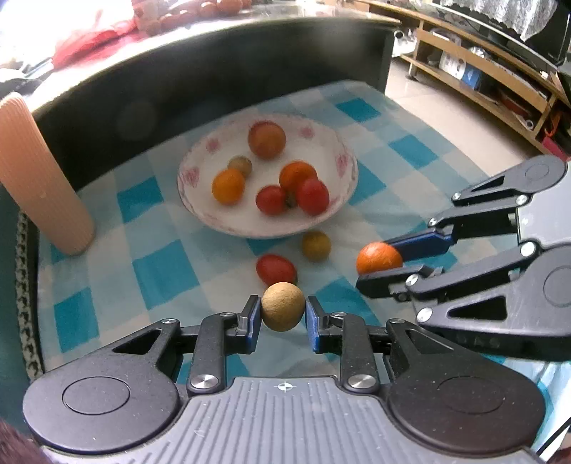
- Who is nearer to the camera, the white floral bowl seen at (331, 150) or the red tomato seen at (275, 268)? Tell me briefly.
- Should be the red tomato.
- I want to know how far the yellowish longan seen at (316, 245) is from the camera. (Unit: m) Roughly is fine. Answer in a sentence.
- It's 0.22 metres away.
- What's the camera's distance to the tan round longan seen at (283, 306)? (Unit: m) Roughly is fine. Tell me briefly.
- Estimated at 0.14 metres.
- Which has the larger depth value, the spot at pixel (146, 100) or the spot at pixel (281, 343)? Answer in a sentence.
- That's the spot at pixel (146, 100).
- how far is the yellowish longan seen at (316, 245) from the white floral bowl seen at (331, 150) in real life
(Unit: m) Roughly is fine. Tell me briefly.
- Roughly 0.12 metres in a straight line.
